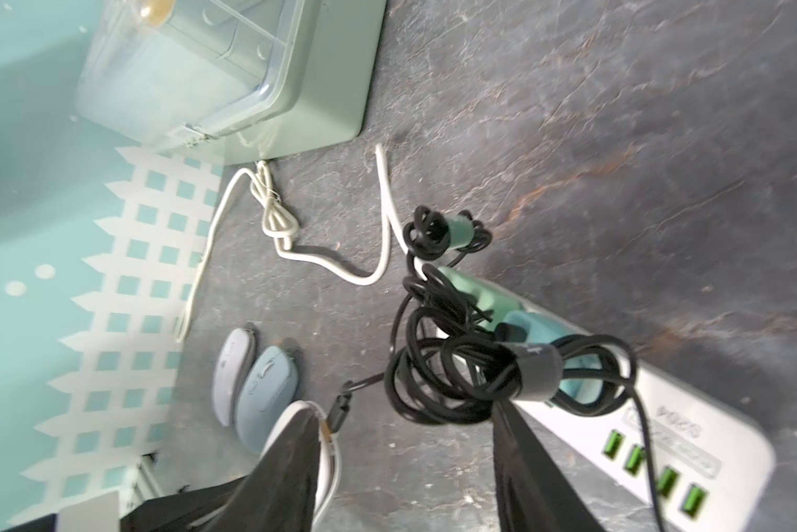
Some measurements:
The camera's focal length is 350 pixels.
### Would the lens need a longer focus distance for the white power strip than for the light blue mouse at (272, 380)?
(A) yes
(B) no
B

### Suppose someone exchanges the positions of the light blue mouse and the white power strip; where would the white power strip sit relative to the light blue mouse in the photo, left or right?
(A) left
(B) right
A

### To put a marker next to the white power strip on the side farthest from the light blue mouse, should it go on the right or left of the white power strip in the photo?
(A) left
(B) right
B

